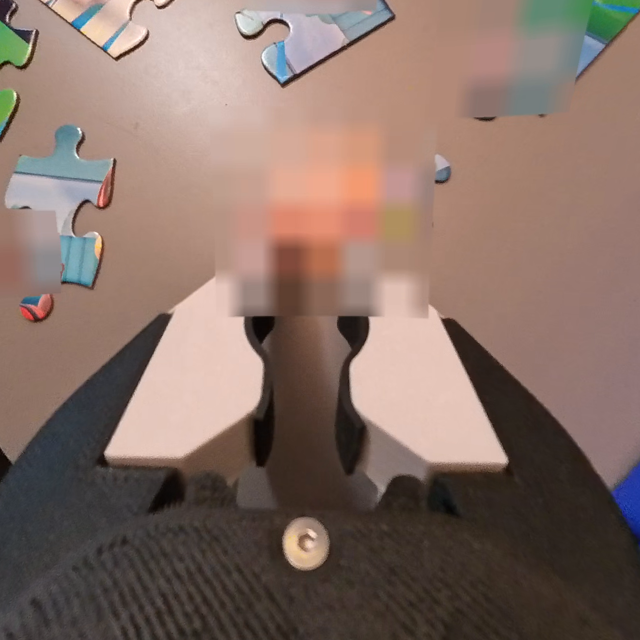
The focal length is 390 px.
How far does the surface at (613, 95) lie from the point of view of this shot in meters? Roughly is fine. roughly 0.15 m
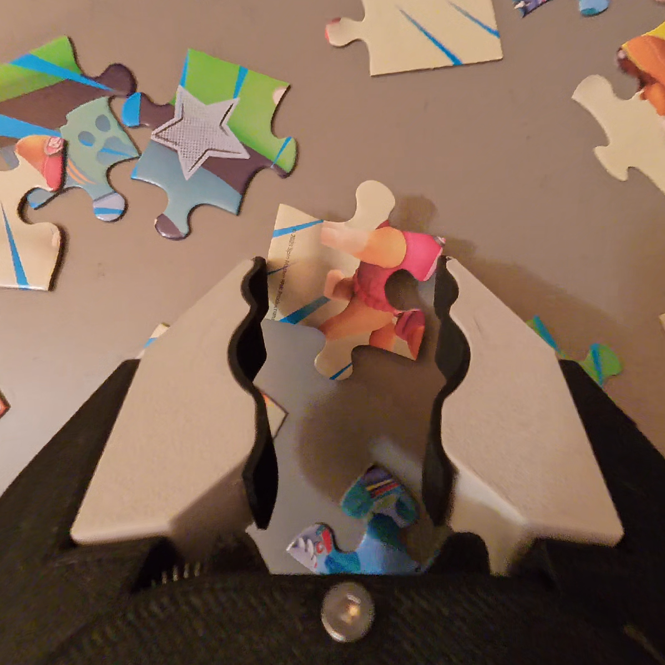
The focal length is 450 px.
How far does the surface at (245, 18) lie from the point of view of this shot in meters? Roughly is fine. roughly 0.18 m
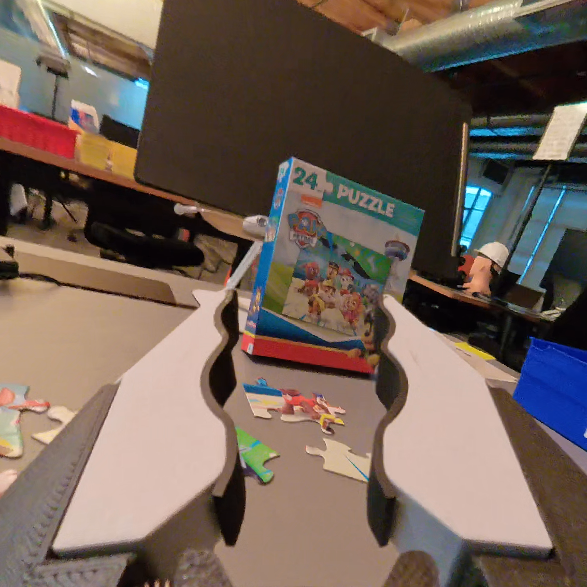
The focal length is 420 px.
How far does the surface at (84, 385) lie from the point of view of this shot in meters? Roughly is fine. roughly 0.31 m
